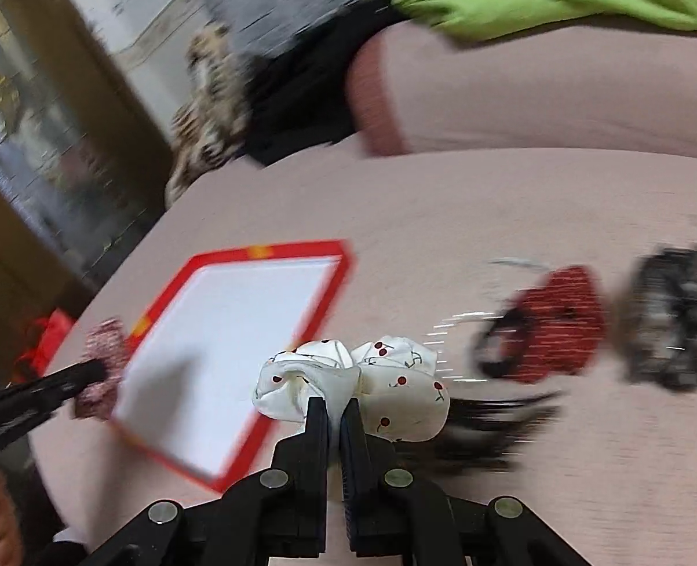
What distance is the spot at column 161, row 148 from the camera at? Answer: Its depth is about 1.090 metres.
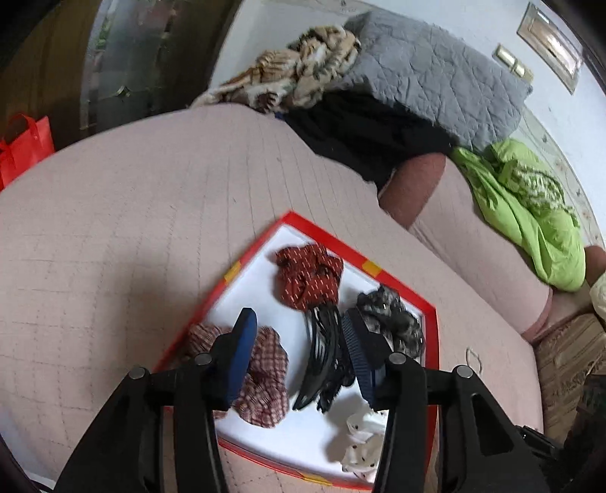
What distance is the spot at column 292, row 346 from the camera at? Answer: Its depth is about 0.204 metres.
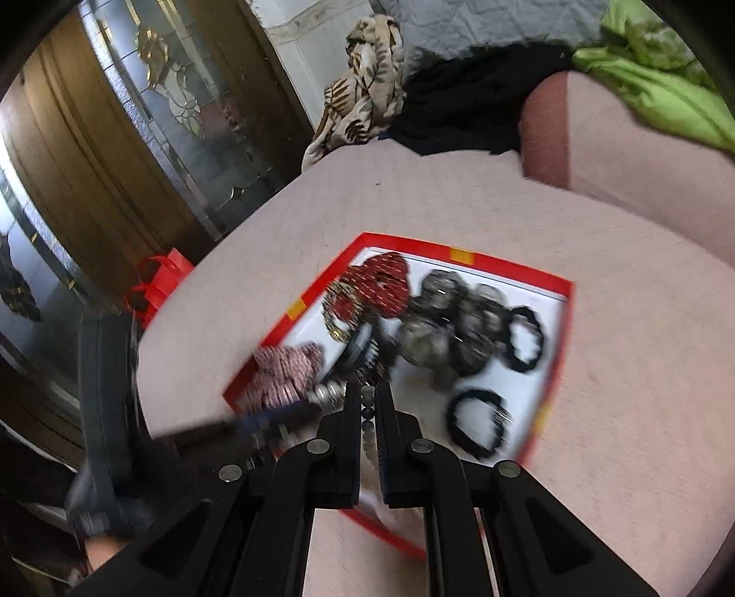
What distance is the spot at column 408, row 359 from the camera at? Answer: Its depth is about 0.225 metres.
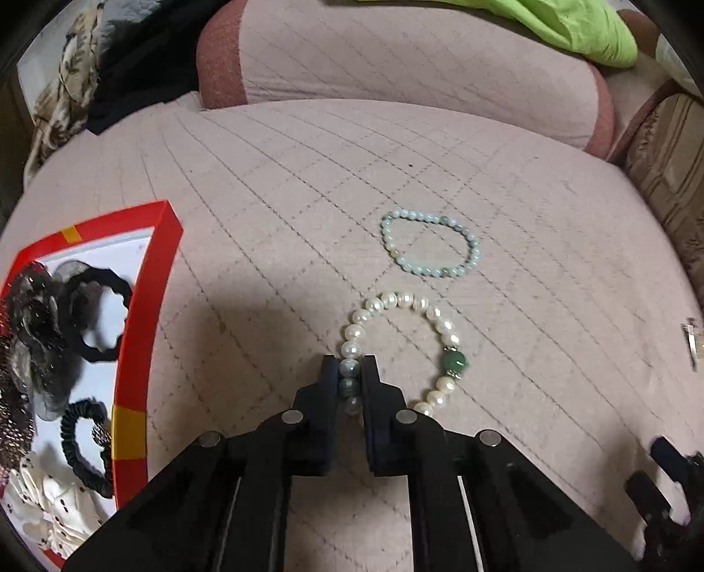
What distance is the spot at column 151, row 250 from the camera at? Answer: Its depth is about 0.119 metres.
